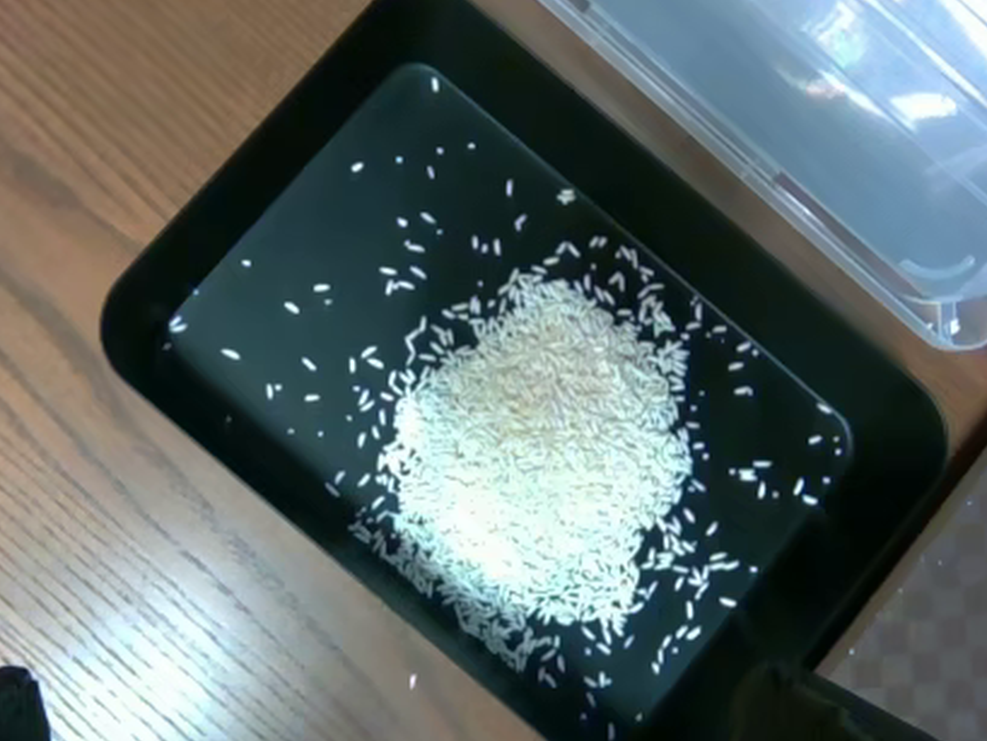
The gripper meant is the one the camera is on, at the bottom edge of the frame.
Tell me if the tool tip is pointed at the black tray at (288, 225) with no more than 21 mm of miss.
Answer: No.
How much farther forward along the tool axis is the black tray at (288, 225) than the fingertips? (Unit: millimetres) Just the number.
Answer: 247
